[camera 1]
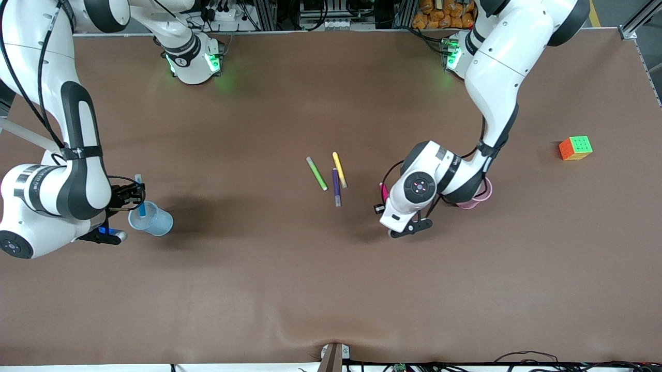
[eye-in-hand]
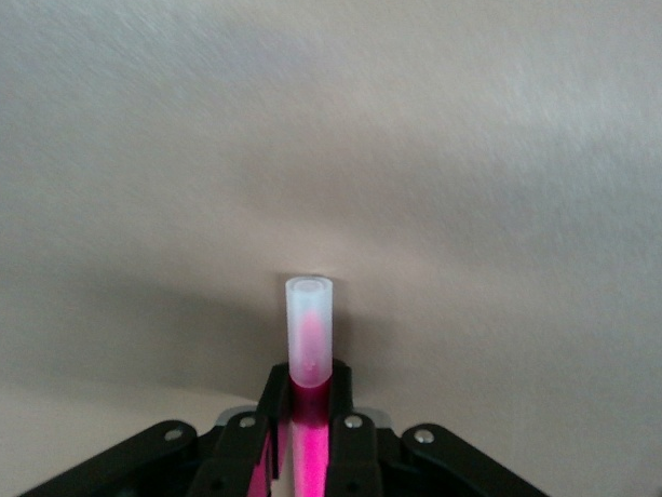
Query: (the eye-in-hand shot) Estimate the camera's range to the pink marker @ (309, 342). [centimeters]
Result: Close to 14.1 cm.
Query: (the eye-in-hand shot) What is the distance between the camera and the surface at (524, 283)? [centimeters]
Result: Roughly 14.3 cm.
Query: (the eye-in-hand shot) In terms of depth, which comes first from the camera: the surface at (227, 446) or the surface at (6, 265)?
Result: It looks like the surface at (227, 446) is nearer.
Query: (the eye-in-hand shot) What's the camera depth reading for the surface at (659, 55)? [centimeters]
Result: It's roughly 11.8 cm from the lens.
